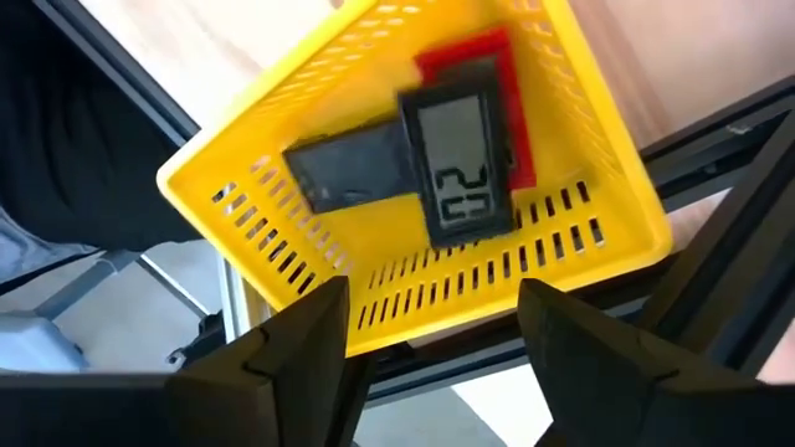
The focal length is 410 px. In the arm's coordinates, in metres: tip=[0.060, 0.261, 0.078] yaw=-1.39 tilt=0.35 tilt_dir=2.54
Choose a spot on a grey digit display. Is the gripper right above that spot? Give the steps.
Grey digit display: at (451, 119)
Where the gripper would land: (464, 191)
Gap right in the image ≈ -0.007 m
Gap up in the image ≈ 0.027 m
Image right, in the arm's axes = (cos(yaw), sin(yaw)) = (cos(-1.39), sin(-1.39)) = (0.180, -0.984)
Image up, in the arm's axes = (-sin(yaw), cos(yaw)) = (0.984, 0.180)
Move = gap right × image right + gap up × image up = -0.007 × (0.180, -0.984) + 0.027 × (0.984, 0.180) = (0.025, 0.012) m
Target = tip + move = (0.060, 0.261) + (0.025, 0.012) = (0.085, 0.273) m
Distance to move = √(0.025² + 0.012²) = 0.028 m
Lined up (within 0.02 m)? 0.028 ≥ 0.02, so no
